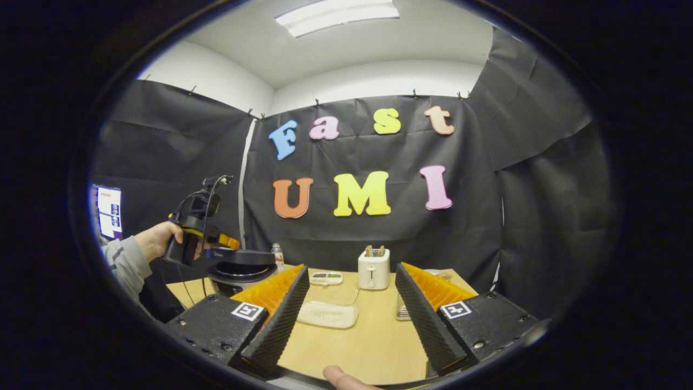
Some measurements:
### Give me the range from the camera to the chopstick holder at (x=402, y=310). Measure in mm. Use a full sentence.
Seen from the camera, the chopstick holder at (x=402, y=310) lies at a depth of 378 mm.

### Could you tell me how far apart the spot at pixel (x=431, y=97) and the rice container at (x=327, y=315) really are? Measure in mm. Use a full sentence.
The 3D distance between the spot at pixel (x=431, y=97) and the rice container at (x=327, y=315) comes to 1728 mm.

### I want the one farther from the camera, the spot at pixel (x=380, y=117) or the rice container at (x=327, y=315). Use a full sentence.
Seen from the camera, of the spot at pixel (x=380, y=117) and the rice container at (x=327, y=315) the further one is the spot at pixel (x=380, y=117).

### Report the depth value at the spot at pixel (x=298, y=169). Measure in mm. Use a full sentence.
The spot at pixel (x=298, y=169) is at a depth of 1168 mm.

